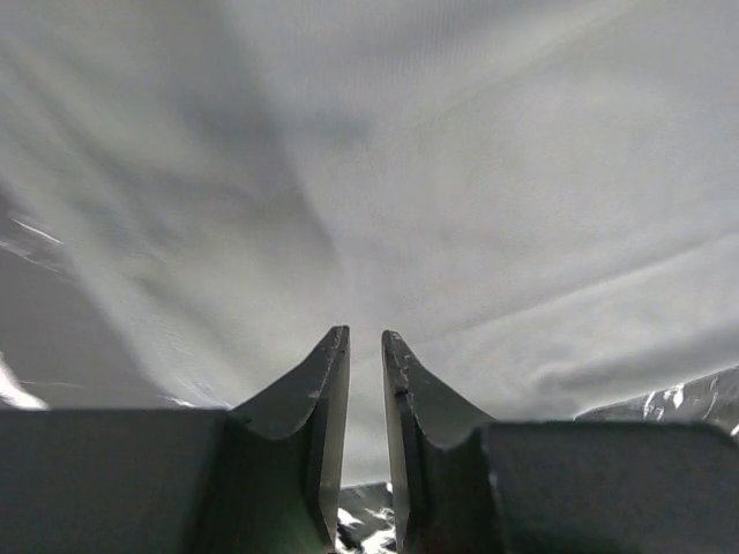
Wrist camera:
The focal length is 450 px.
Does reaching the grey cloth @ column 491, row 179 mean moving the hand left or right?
right
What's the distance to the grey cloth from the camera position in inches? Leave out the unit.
7.0
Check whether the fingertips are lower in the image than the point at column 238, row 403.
no
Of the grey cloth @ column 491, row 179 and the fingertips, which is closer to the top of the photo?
the grey cloth @ column 491, row 179
